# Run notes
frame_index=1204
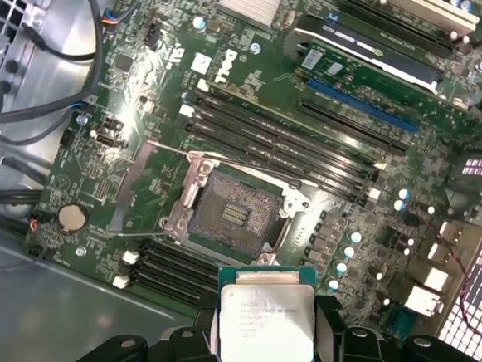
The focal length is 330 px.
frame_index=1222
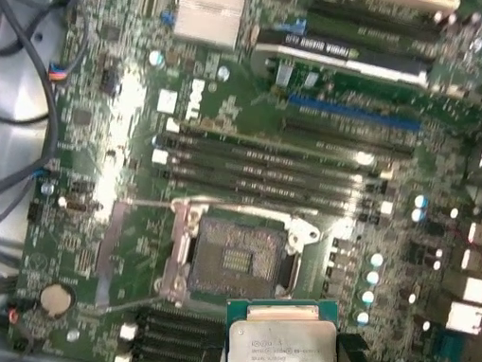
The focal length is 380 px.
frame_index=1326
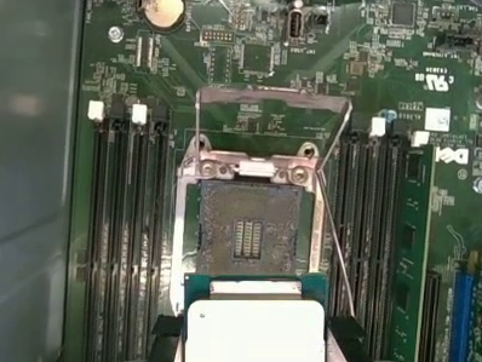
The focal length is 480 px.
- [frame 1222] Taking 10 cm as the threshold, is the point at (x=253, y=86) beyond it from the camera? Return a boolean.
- True
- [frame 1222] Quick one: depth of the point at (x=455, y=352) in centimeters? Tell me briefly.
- Depth: 24.2 cm.
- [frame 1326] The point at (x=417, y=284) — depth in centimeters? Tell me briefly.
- The depth is 22.9 cm.
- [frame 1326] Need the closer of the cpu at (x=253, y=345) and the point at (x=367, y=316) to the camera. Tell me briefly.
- The cpu at (x=253, y=345), it seems.
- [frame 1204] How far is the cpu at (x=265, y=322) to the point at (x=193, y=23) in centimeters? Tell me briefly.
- Approximately 20.6 cm.
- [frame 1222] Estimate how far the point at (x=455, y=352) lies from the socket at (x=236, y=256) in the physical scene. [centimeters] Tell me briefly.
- Just about 16.5 cm.
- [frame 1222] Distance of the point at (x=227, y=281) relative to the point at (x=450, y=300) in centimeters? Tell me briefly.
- I get 14.5 cm.
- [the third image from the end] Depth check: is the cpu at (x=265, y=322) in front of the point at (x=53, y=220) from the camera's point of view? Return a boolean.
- True
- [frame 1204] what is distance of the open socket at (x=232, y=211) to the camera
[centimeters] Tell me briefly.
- Approximately 25.5 cm.
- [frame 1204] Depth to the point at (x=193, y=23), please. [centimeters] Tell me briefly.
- 23.8 cm.
